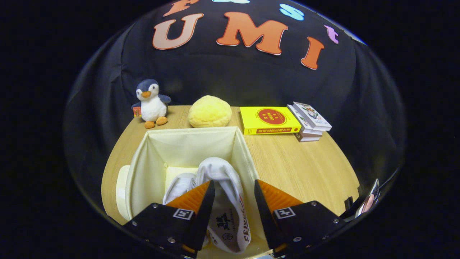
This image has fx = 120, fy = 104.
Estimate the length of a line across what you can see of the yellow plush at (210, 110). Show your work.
Actual size ≈ 15.4 cm
Edge pixels: (188, 112), (231, 110)
Apparent size = √((231 - 188)² + (112 - 110)²) = 43 px
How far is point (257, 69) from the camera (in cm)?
56.4
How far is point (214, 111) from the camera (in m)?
0.388
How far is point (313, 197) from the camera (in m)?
0.263
